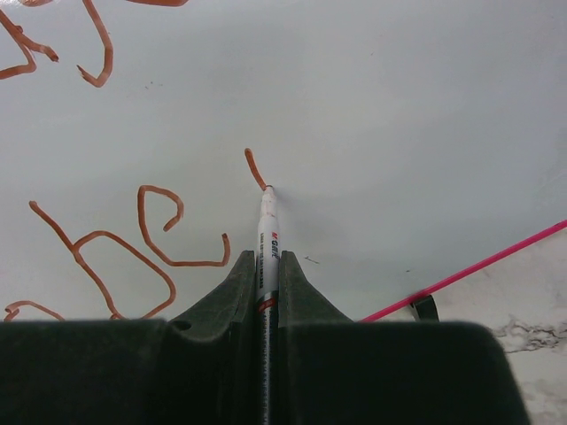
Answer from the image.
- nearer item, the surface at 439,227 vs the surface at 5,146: the surface at 5,146
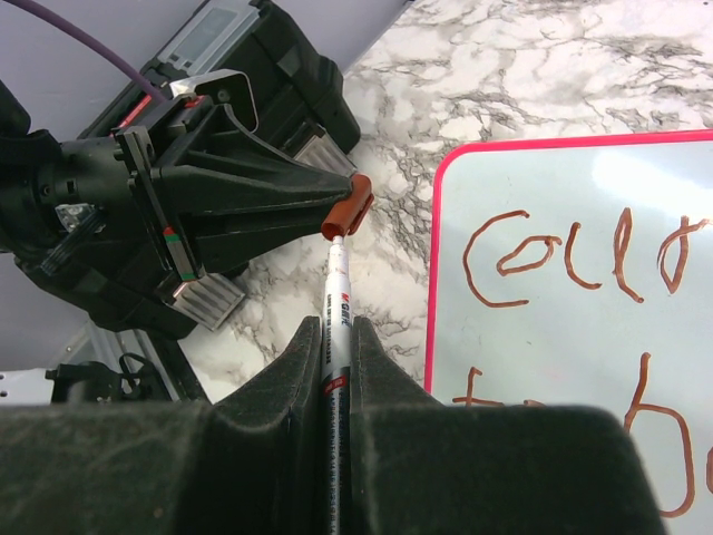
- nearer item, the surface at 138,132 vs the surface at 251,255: the surface at 138,132
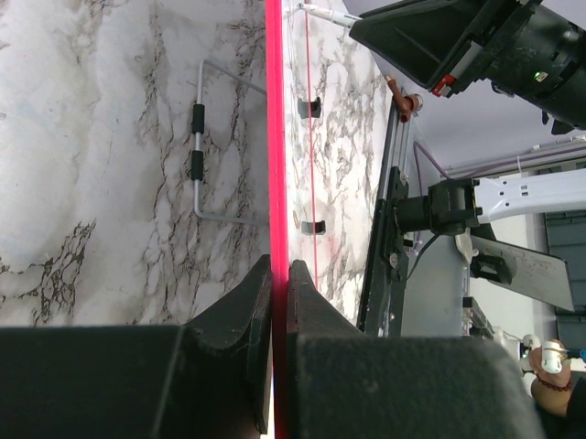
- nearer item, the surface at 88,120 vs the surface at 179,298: the surface at 88,120
